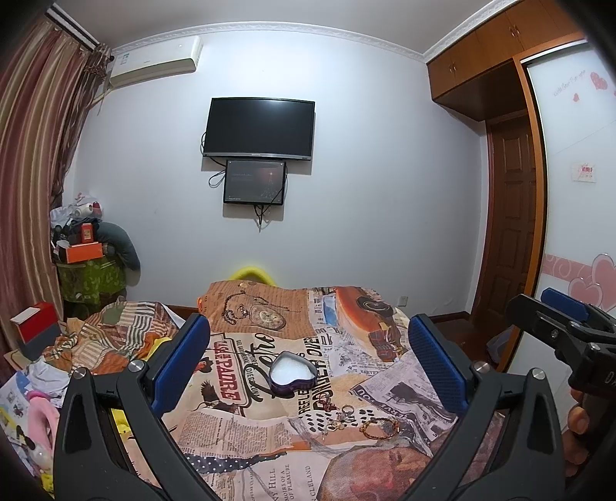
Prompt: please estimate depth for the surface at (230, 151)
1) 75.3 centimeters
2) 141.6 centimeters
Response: 2

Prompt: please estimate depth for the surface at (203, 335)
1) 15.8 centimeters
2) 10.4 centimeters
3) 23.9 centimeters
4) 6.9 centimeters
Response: 2

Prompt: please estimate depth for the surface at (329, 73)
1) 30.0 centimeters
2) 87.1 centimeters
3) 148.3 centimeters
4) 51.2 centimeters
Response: 3

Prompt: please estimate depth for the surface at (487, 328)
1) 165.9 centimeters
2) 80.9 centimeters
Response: 1

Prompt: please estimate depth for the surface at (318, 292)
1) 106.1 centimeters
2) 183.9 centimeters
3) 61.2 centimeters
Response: 1

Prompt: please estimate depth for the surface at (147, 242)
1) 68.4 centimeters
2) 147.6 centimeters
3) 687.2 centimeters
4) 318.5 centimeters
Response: 2

